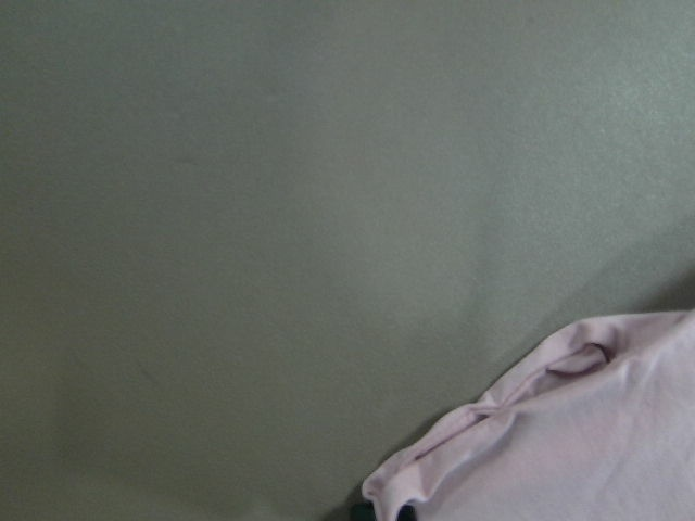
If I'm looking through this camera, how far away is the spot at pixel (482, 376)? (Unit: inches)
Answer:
Somewhere near 6.4 in.
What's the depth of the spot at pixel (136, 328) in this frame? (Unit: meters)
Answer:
Roughly 0.157 m.
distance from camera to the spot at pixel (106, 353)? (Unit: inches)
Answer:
About 6.1 in.
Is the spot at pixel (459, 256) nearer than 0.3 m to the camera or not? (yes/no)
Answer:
Yes.
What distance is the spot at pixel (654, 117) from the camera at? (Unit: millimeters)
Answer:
I'd estimate 174 mm.
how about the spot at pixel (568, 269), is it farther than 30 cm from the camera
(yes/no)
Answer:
No.
